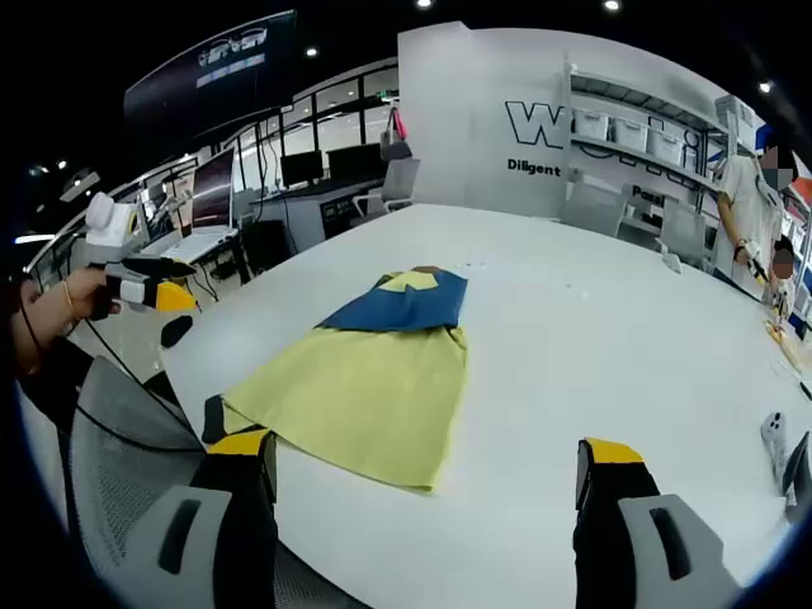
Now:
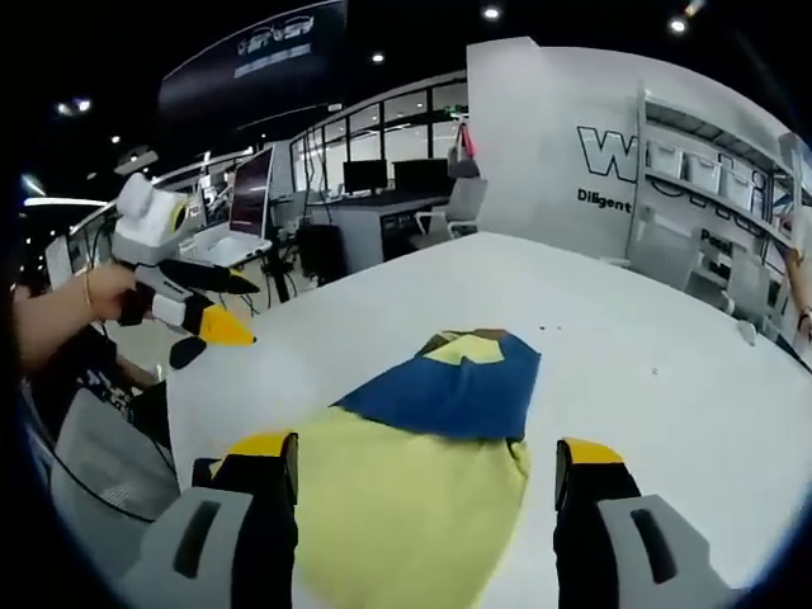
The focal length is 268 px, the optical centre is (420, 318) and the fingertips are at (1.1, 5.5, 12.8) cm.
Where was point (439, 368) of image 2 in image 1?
[390, 294]
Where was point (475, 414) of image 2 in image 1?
[420, 315]
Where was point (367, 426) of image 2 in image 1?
[343, 334]
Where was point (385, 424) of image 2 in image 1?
[356, 330]
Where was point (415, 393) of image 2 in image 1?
[376, 309]
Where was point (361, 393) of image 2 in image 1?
[336, 315]
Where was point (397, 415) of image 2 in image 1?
[365, 323]
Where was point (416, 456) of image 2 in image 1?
[382, 346]
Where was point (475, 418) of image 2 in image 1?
[420, 317]
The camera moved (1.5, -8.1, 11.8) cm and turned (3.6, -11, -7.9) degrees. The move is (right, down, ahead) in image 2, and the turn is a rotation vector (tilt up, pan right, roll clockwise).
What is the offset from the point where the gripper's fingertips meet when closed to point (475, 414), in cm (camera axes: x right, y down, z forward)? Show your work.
Same point in image 1: (420, 315)
Lens distortion: too large to triangulate
Depth by eye: about 28.1 cm
Right of the camera: about 6.0 cm
Down from the camera: about 10.7 cm
From the fingertips = (right, down, depth) - fingertips = (6.0, 10.7, 28.1) - (1.1, 5.5, 12.8) = (4.9, 5.2, 15.3) cm
Between the fingers? no
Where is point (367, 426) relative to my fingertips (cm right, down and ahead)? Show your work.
Same point in image 1: (343, 334)
Lens distortion: too large to triangulate
Depth by eye: about 27.4 cm
Right of the camera: about -5.9 cm
Down from the camera: about 12.0 cm
From the fingertips = (right, down, depth) - fingertips = (-5.9, 12.0, 27.4) - (1.1, 5.5, 12.8) = (-7.0, 6.5, 14.6) cm
Between the fingers? no
